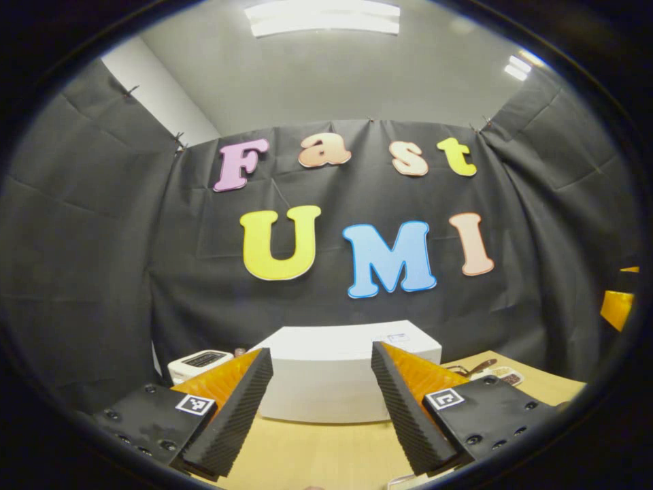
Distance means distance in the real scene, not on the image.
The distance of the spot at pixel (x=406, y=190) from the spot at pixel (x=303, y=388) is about nine hundred forty-three millimetres.
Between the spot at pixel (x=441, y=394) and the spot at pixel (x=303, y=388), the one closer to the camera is the spot at pixel (x=441, y=394).
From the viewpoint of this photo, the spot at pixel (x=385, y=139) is one thousand thirty-six millimetres away.
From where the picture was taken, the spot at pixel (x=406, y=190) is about nine hundred thirty-one millimetres away.
